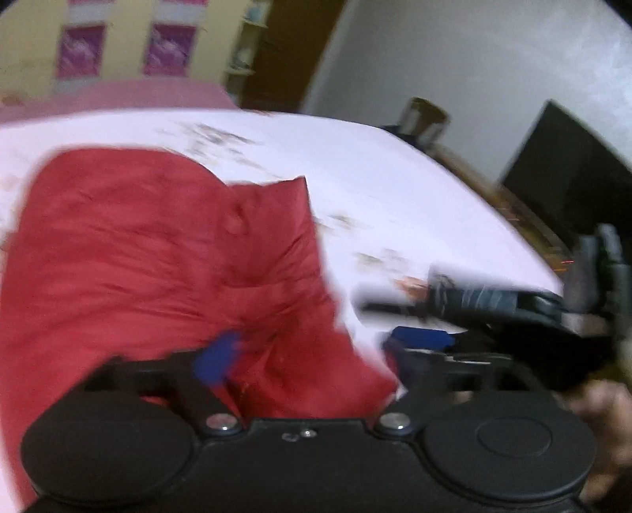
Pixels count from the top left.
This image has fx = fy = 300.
Q: For this image, determine the depth of the surface at column 310, row 152. (Unit: centimeters) Say it as you would aloud.
A: Fifty-five centimetres.
Q: What's the depth to the surface at column 547, row 210 in centimeters? Say it as you would aloud.
A: One hundred twenty-nine centimetres.
Q: If I'm looking through this camera, how far away is the surface at column 485, row 197 in centimeters? Say it as you would aloud.
A: One hundred forty-five centimetres.
